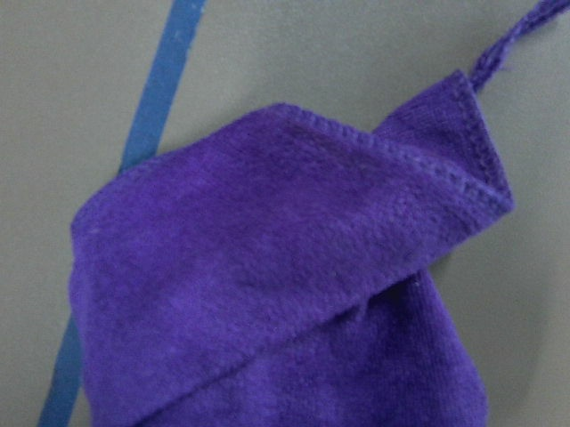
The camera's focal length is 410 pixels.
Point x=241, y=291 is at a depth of 4.8 inches.
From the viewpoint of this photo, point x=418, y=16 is 5.5 inches away.
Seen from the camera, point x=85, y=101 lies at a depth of 5.2 inches.
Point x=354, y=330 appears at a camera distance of 5.4 inches.
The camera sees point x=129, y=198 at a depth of 5.2 inches.
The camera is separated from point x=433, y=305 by 5.5 inches.
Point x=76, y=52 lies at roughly 5.2 inches from the camera.
